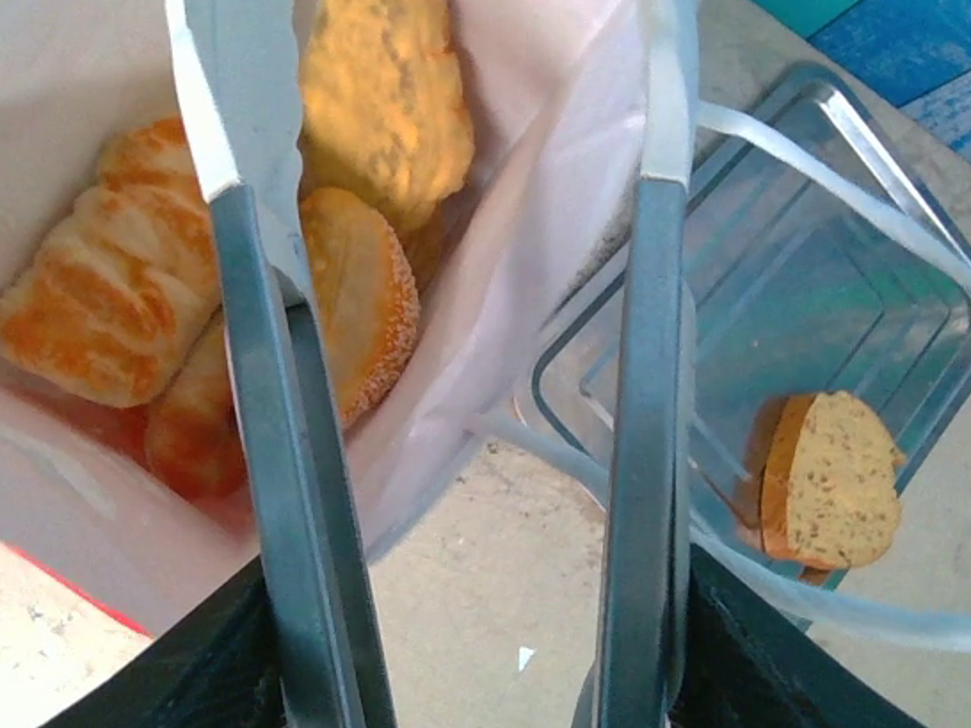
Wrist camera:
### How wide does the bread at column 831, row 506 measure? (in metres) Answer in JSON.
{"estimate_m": 0.086}

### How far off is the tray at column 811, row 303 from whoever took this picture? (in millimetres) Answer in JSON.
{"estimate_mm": 482}

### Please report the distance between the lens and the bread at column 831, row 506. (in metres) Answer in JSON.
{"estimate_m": 0.436}

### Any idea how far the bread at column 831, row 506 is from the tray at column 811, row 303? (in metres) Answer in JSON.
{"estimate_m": 0.138}

